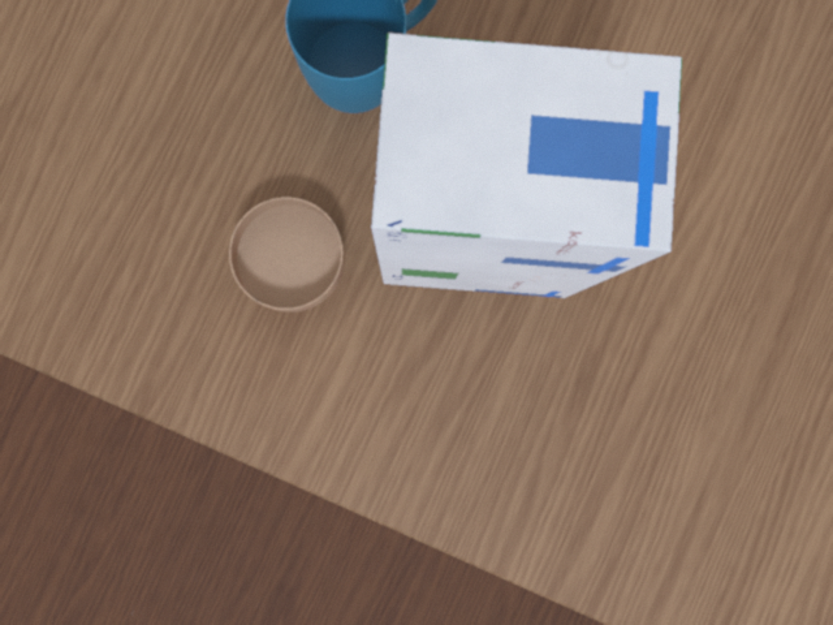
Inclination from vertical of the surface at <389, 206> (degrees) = 90 deg
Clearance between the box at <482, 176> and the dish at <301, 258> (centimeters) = 2.9 cm
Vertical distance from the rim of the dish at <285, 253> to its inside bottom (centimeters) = 2.3 cm
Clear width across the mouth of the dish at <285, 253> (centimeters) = 7.6 cm
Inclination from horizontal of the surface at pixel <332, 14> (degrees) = 85 deg
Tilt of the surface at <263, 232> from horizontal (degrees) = 0 deg
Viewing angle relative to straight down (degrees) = 4 deg
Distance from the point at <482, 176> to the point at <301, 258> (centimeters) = 27.7 cm
